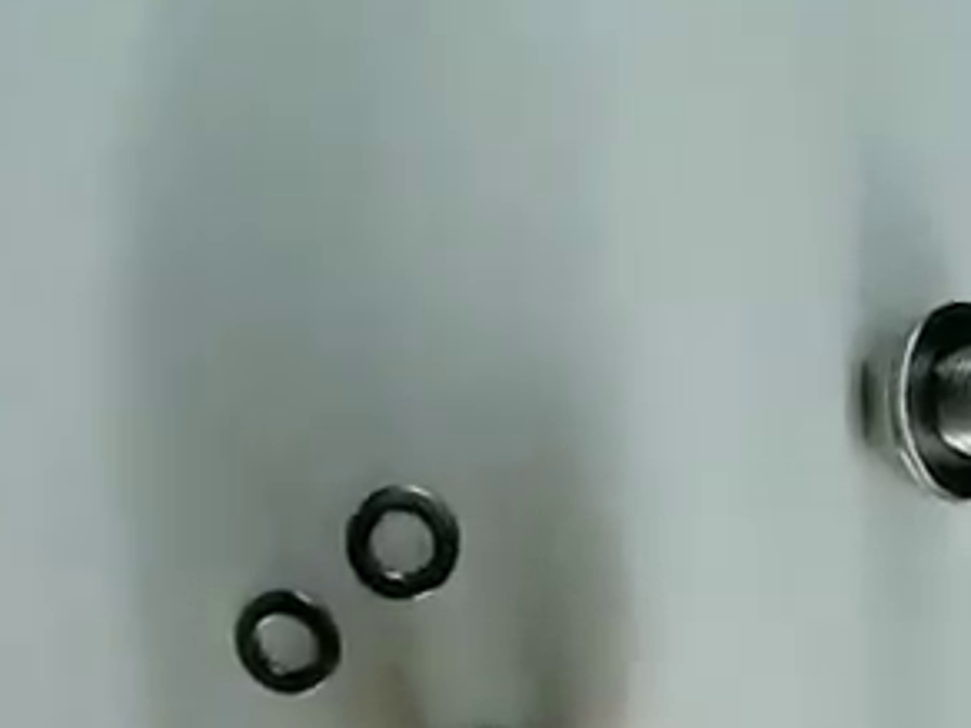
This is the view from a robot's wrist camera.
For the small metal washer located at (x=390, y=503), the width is 0.019 meters.
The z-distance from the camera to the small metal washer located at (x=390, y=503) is 0.119 meters.
